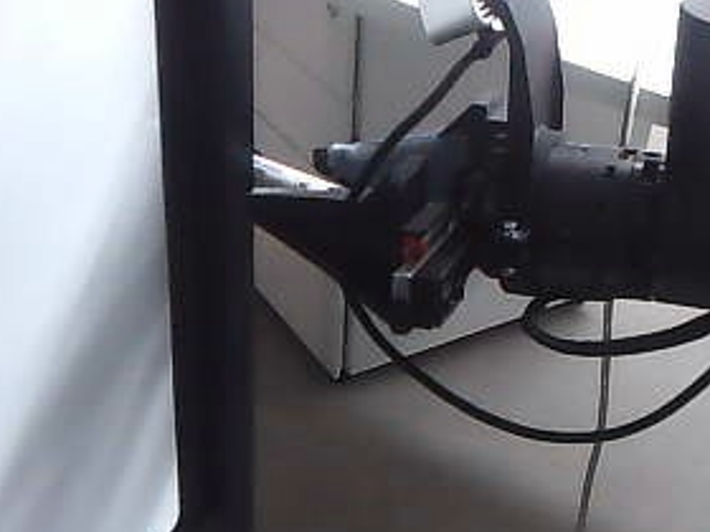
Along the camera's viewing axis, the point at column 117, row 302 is 46.5 centimeters out.
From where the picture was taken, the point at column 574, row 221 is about 40.9 centimeters away.
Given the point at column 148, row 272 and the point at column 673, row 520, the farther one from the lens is the point at column 673, row 520.
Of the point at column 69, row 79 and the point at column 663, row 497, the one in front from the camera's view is the point at column 69, row 79.
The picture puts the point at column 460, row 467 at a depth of 158.4 centimeters.
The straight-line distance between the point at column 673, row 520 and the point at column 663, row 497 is 4.3 centimeters.
